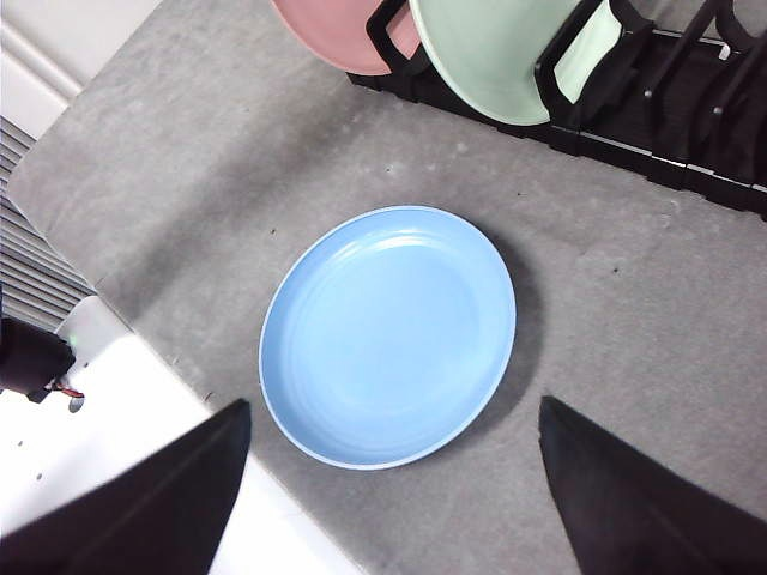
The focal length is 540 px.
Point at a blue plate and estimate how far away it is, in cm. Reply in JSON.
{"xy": [387, 336], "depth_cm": 39.7}
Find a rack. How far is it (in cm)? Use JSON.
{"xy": [669, 110], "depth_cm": 36.3}
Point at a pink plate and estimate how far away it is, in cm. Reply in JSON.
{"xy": [328, 24], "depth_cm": 48.4}
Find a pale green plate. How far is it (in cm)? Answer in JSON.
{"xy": [483, 44], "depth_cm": 38.1}
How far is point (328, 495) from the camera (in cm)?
37.3
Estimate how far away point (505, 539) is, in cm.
31.8
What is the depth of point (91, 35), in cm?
134.7
